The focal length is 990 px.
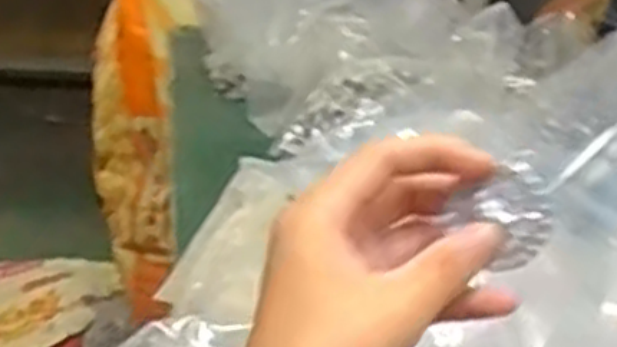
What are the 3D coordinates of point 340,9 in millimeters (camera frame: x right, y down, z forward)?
(43, -218, 1309)

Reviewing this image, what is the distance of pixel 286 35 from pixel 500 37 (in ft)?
0.95

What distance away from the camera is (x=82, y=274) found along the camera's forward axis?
2040 mm

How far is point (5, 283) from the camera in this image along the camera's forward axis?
2.06 m

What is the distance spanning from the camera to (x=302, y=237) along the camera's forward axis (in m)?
0.33

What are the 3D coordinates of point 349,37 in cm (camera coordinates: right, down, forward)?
(5.4, -17.8, 129.3)

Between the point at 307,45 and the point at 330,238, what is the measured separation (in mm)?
943

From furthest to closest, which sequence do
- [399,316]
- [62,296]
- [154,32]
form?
1. [62,296]
2. [154,32]
3. [399,316]

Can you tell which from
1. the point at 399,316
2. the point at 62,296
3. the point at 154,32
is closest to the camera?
the point at 399,316

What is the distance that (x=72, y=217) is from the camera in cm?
259.0

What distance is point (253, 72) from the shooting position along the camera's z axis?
1.29m

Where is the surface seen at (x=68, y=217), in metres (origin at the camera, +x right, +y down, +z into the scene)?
(-0.627, 0.114, 2.586)

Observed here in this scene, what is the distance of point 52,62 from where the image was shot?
113.22 inches

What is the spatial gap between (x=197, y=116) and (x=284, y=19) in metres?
0.21

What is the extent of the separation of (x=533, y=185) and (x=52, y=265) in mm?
1863

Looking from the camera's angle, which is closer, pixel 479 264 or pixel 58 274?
pixel 479 264

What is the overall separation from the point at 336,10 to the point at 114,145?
0.57 meters

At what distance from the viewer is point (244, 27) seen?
1256mm

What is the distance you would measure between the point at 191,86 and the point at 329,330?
107.7 centimetres

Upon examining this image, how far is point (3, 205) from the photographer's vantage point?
2.52 m

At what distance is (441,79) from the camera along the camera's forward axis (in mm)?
1118

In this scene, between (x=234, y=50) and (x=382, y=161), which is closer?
(x=382, y=161)

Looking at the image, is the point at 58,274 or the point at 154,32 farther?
the point at 58,274
